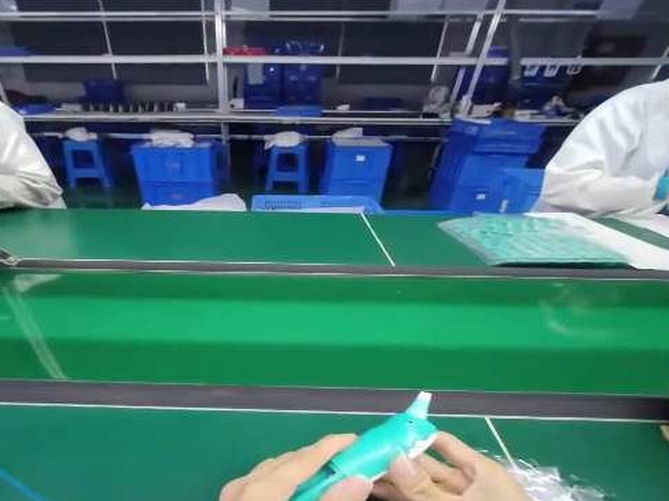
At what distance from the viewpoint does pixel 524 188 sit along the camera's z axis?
2.10 metres

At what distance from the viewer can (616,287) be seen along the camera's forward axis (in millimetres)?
1399

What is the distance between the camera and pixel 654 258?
0.82 metres

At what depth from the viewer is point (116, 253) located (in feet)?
3.63

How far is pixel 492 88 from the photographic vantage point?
4.31 meters

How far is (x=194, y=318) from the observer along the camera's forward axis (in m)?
1.34

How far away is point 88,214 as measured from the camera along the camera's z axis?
1.06m

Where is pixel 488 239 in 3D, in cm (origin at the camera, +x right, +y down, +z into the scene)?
(27.5, -1.7, 86.5)

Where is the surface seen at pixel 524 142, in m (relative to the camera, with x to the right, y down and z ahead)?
(1.077, -0.796, 2.974)

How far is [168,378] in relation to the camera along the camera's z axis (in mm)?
1443

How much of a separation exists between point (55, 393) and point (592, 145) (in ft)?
4.08

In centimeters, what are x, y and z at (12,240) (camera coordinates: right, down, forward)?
(-81.7, -4.3, 99.3)

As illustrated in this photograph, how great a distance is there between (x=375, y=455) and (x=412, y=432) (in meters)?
0.03

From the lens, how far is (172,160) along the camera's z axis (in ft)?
9.57

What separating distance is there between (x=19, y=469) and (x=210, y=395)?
0.19 m
